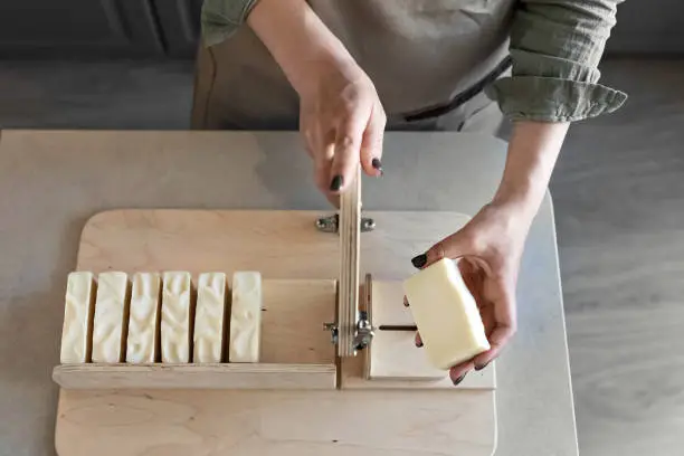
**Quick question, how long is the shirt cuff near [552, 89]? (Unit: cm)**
13.0

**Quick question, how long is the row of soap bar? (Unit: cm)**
17.7

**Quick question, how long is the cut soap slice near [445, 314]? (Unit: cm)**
8.6

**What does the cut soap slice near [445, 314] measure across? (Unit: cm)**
5.5

